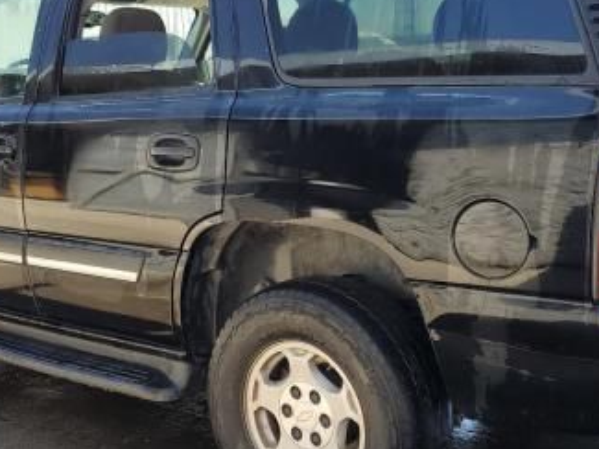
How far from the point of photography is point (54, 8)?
3.60 metres

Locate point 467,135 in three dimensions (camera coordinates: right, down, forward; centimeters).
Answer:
(44, -24, 245)

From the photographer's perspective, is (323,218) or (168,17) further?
(168,17)

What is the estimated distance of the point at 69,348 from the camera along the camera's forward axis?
3.65m

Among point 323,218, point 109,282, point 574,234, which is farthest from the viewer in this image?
point 109,282

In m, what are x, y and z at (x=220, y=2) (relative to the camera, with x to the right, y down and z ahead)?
(-0.26, -0.74, 3.09)

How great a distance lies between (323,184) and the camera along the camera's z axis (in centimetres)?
270

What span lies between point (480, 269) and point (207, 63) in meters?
1.21

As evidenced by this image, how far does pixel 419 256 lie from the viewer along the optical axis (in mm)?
2563

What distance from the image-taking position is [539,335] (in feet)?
7.87

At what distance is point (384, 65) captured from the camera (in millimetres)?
2710

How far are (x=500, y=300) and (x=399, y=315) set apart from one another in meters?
0.40

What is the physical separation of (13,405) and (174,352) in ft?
4.34

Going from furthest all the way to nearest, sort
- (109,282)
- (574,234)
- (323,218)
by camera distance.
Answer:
(109,282) > (323,218) > (574,234)

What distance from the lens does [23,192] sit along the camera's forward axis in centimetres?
358

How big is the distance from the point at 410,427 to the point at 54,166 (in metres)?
1.68

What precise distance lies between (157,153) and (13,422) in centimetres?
164

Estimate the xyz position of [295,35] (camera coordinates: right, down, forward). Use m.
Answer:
(-0.01, -0.60, 2.93)

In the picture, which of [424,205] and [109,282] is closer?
[424,205]

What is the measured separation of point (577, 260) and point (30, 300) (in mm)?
2311

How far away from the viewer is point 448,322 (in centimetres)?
255

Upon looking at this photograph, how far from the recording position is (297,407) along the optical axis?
291cm

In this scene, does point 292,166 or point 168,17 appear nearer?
point 292,166
